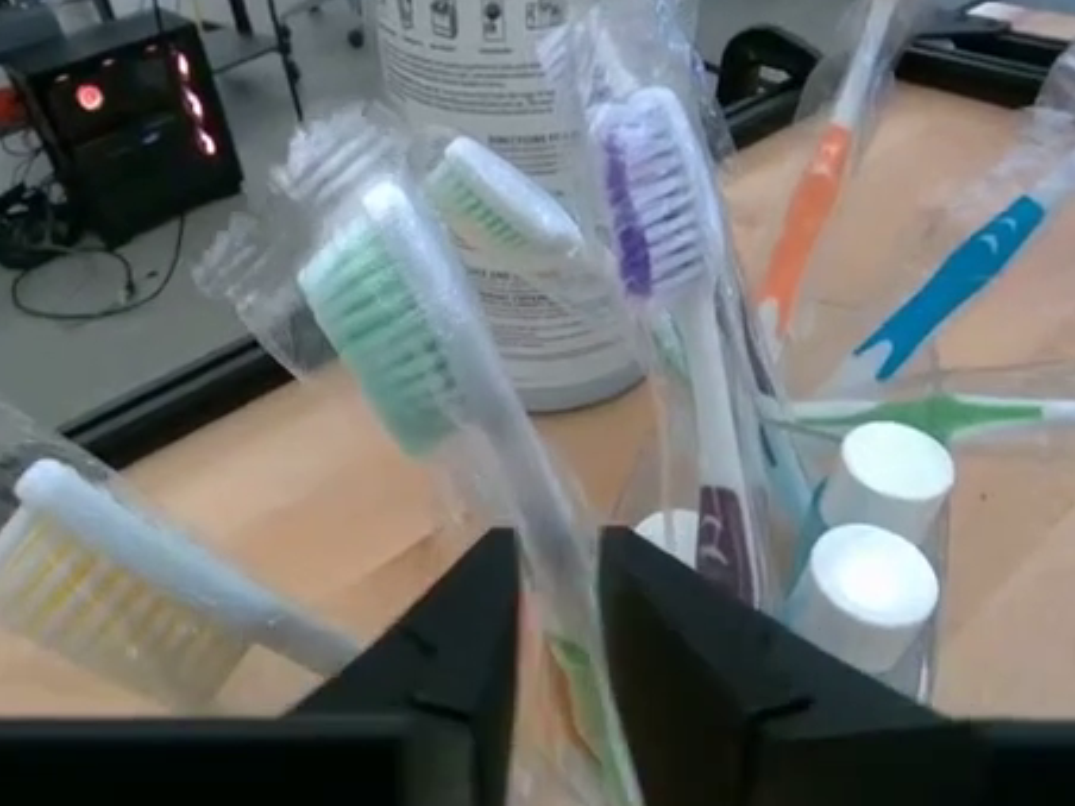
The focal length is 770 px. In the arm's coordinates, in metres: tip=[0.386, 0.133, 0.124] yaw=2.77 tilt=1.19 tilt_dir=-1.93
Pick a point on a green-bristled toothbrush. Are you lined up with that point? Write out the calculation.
Green-bristled toothbrush: pixel (405, 341)
Where the gripper would land if lowered straight down: below the image
Error right in the image ≈ -0.019 m
Error up in the image ≈ 0.022 m
Image right, in the arm's axes = (cos(yaw), sin(yaw)) = (cos(2.77), sin(2.77)) = (-0.932, 0.363)
Image up, in the arm's axes = (-sin(yaw), cos(yaw)) = (-0.363, -0.932)
Move = error right × image right + error up × image up = -0.019 × (-0.932, 0.363) + 0.022 × (-0.363, -0.932) = (0.010, -0.027) m
Target = tip + move = (0.386, 0.133) + (0.010, -0.027) = (0.396, 0.106) m
Length of the move = √(0.010² + (-0.027)²) = 0.029 m
Lined up (within 0.02 m)? 0.029 ≥ 0.02, so no
